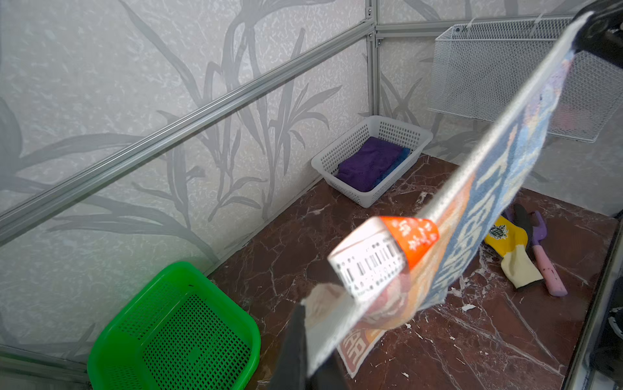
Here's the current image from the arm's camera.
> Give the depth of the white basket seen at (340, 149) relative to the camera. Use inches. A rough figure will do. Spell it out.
Thirty-two inches
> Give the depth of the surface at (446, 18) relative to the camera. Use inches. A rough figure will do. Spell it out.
Twenty-four inches
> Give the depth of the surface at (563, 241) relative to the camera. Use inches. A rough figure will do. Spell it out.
Twenty inches
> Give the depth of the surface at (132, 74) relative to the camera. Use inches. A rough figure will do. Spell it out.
Seventeen inches
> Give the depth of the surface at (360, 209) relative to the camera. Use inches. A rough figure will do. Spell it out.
Twenty-eight inches
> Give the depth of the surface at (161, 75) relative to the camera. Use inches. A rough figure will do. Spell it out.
Eighteen inches
